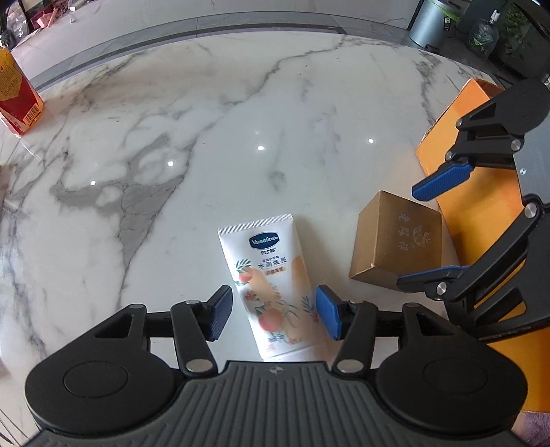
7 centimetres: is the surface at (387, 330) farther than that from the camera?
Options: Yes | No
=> Yes
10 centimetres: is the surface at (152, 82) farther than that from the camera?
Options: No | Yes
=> Yes
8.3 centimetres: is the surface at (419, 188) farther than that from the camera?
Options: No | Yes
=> Yes
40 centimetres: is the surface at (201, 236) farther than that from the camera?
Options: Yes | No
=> No
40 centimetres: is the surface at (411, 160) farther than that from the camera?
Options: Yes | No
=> No
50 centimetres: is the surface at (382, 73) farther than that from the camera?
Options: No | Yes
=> No
